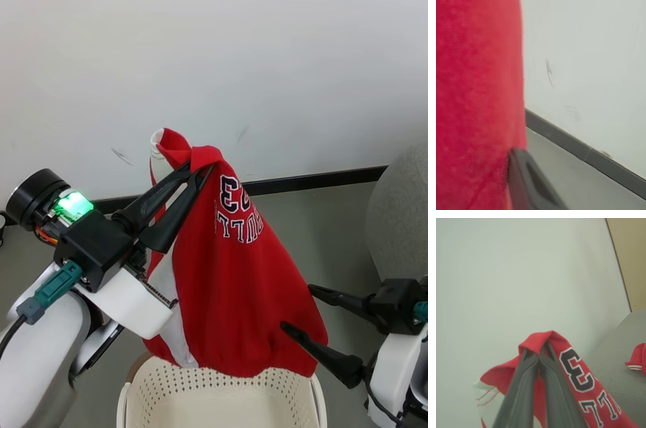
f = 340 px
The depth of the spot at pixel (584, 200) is 33.5 inches.
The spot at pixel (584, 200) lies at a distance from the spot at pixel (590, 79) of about 11.1 inches.
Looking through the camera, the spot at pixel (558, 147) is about 34.5 inches away.
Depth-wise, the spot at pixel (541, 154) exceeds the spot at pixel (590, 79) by 5.1 inches.
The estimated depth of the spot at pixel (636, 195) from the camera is 31.4 inches.
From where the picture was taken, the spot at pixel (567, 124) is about 33.2 inches away.
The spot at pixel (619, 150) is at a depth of 31.0 inches.
